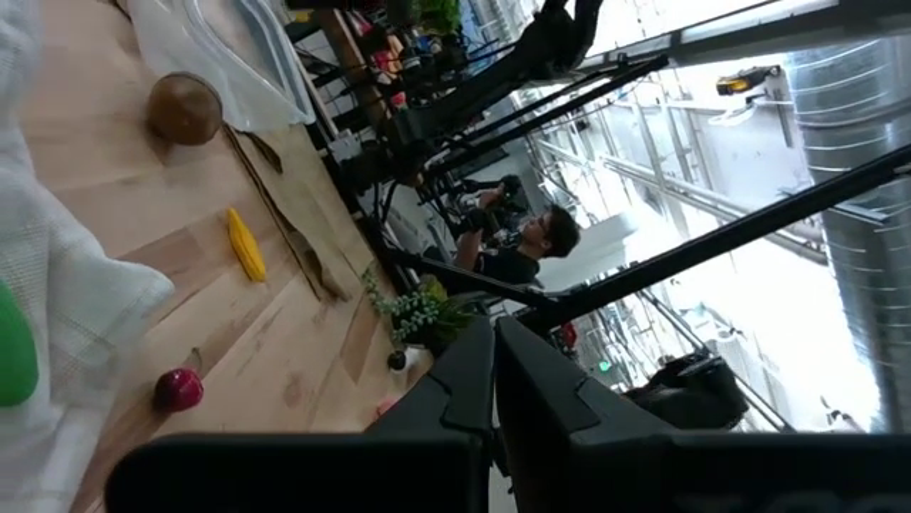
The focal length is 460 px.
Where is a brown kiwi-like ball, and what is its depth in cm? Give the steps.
Location: (185, 101)
Endpoints: (184, 73), (184, 144)
Size in pixels = 144 − 73 = 71 px
True size ≈ 5.4 cm
Distance = focal length × true size / size in pixels = 460 × 5.4 / 71 = 35.0 cm
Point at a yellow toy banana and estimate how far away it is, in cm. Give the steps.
Location: (245, 244)
Endpoints: (228, 211), (263, 281)
Size in pixels = √((263 − 228)² + (281 − 211)²) = 78 px
True size ≈ 6.6 cm
Distance = focal length × true size / size in pixels = 460 × 6.6 / 78 = 38.9 cm
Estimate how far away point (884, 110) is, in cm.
193.9
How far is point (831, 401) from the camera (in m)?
3.194
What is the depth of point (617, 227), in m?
4.318
